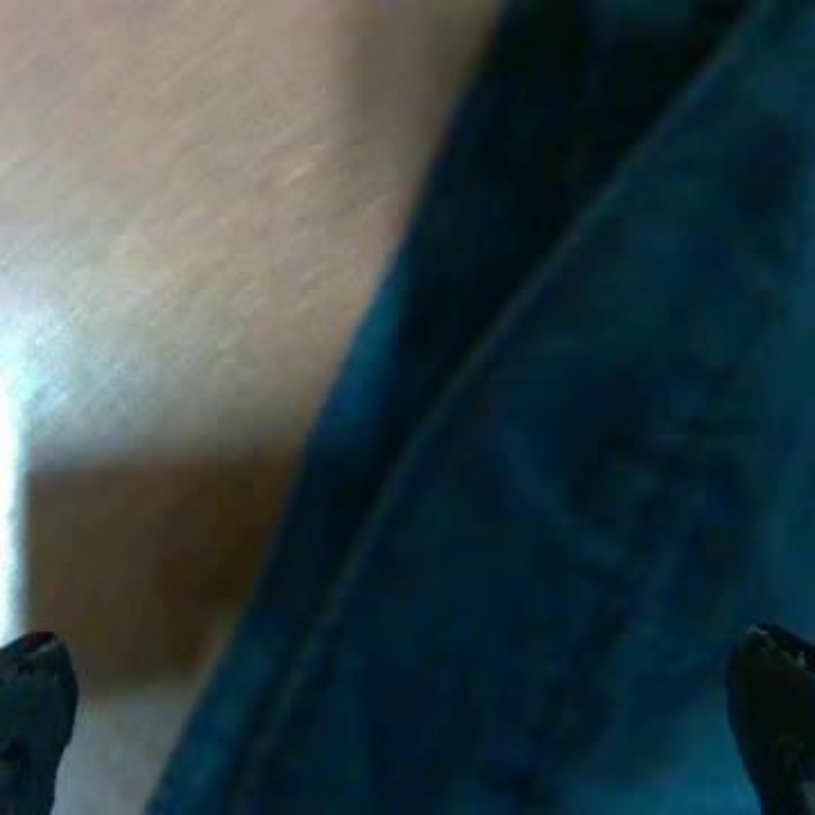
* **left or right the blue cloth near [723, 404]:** Right
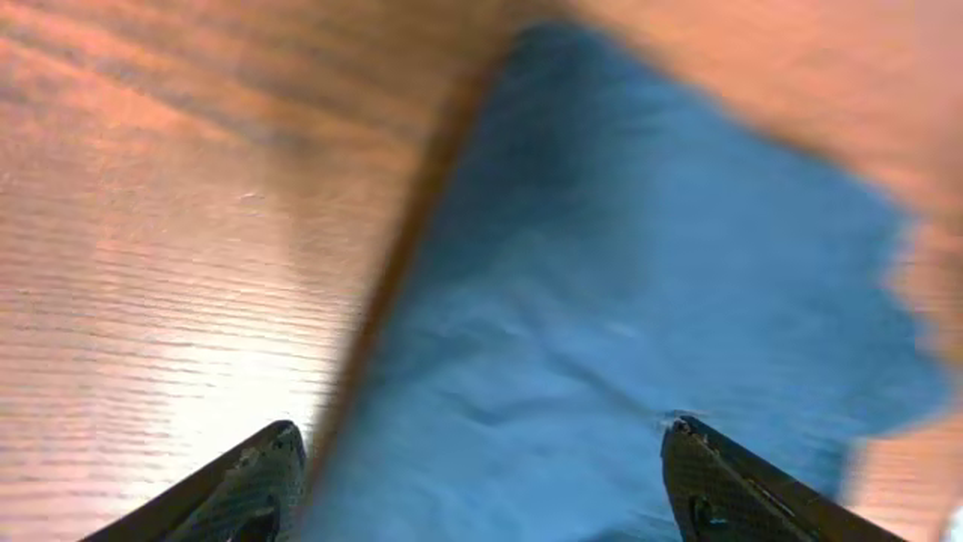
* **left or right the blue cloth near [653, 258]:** Right
